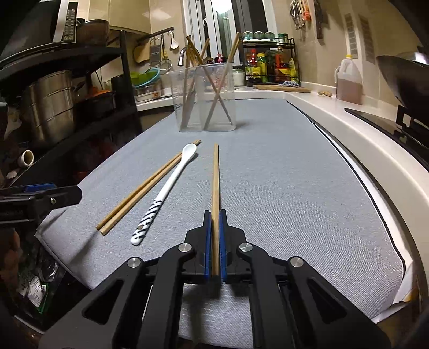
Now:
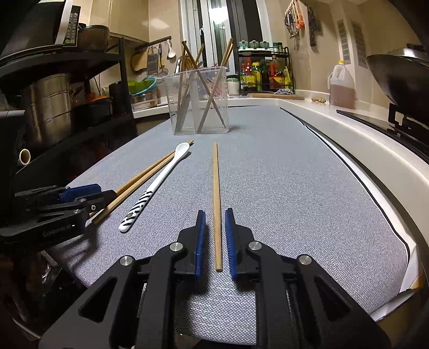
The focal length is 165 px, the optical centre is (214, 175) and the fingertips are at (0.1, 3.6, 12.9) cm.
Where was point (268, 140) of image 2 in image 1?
[276, 140]
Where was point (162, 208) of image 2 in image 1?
[172, 219]
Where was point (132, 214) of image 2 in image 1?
[143, 226]
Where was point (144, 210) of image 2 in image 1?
[154, 221]
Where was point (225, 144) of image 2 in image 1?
[233, 143]
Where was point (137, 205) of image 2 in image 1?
[147, 216]
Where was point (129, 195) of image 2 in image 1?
[138, 203]
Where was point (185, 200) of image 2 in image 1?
[195, 210]
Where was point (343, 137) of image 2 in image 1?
[350, 141]
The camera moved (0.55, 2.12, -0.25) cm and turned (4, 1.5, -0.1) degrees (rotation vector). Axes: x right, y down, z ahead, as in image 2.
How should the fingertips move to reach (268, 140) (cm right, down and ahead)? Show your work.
In image 1: (276, 140)
Lens distortion: small
Corrected for the turn = (276, 140) rotated by (-4, -1.5, 0.1) degrees = (270, 152)
Parallax in y = 152 − 140 = 12 px
Pixels from centre = 152 − 175 = -23 px
Depth = (focal length × move down − pixels from centre × move ahead) ÷ parallax = (165 × 2.12 − (-23) × (-0.25)) ÷ 12 = (349.8 − 5.75) ÷ 12 = 344.05 ÷ 12 = 28.7 cm
Right of the camera ≈ 10.0 cm
Down from the camera ≈ -6.4 cm
From the fingertips = (right, down, depth) − fingertips = (10.0, -6.4, 28.7) − (0.1, 3.6, 12.9) = (9.9, -10.0, 15.8) cm
Between the fingers? no
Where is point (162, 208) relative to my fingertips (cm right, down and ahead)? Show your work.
In image 1: (172, 219)
Lens distortion: small
Corrected for the turn = (172, 219) rotated by (-4, -1.5, 0.1) degrees = (166, 232)
Parallax in y = 232 − 208 = 24 px
Pixels from centre = 232 − 175 = 57 px
Depth = (focal length × move down − pixels from centre × move ahead) ÷ parallax = (165 × 2.12 − 57 × (-0.25)) ÷ 24 = (349.8 − (-14.25)) ÷ 24 = 364.05 ÷ 24 = 15.2 cm
Right of the camera ≈ -5.1 cm
Down from the camera ≈ 3.1 cm
From the fingertips = (right, down, depth) − fingertips = (-5.1, 3.1, 15.2) − (0.1, 3.6, 12.9) = (-5.2, -0.5, 2.3) cm
Between the fingers? no
